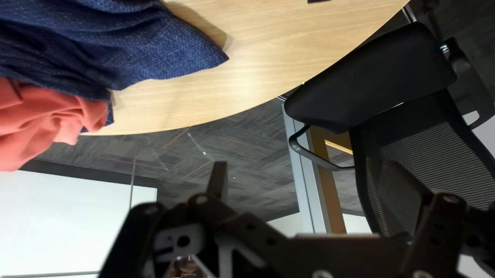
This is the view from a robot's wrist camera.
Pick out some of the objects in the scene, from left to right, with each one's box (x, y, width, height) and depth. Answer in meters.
1. coral pink cloth: [0, 77, 108, 94], 0.313 m
2. dark blue cloth: [0, 0, 228, 103], 0.335 m
3. black mesh office chair: [284, 23, 211, 214], 1.049 m

